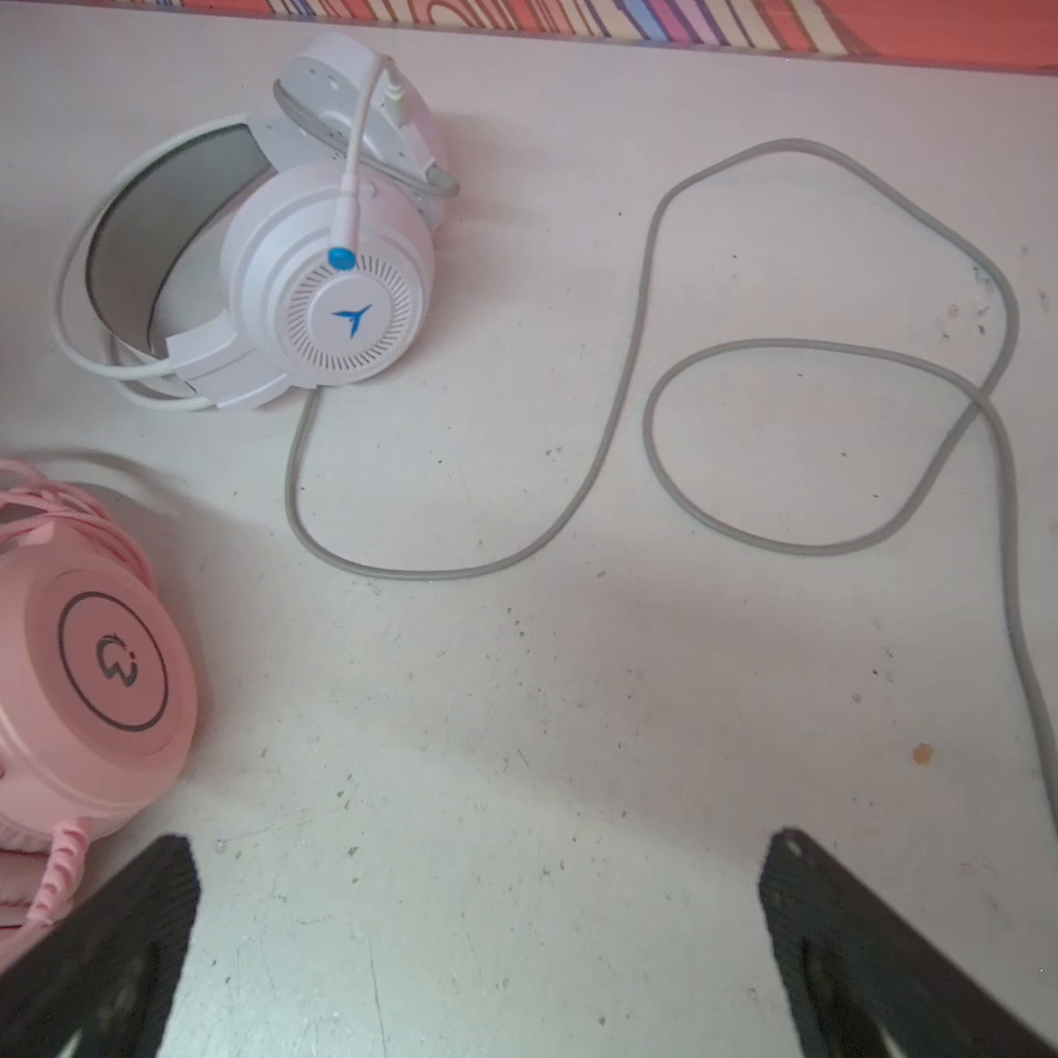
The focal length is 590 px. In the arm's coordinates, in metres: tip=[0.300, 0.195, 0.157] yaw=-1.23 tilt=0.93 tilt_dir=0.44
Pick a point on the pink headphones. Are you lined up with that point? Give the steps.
Pink headphones: pixel (60, 669)
Going straight down, the gripper lands at: (525, 846)
Error right in the picture ≈ -0.144 m
Error up in the picture ≈ 0.051 m
Picture right, in the arm's axes = (cos(yaw), sin(yaw)) = (cos(-1.23), sin(-1.23)) = (0.334, -0.942)
Picture up, in the arm's axes = (-sin(yaw), cos(yaw)) = (0.942, 0.334)
Move = error right * picture right + error up * picture up = -0.144 * (0.334, -0.942) + 0.051 * (0.942, 0.334) = (0.000, 0.153) m
Target = tip + move = (0.300, 0.195) + (0.000, 0.153) = (0.300, 0.348) m
Length of the move = sqrt(0.000^2 + 0.153^2) = 0.153 m
Lined up (within 0.02 m)? 0.153 >= 0.02, so no
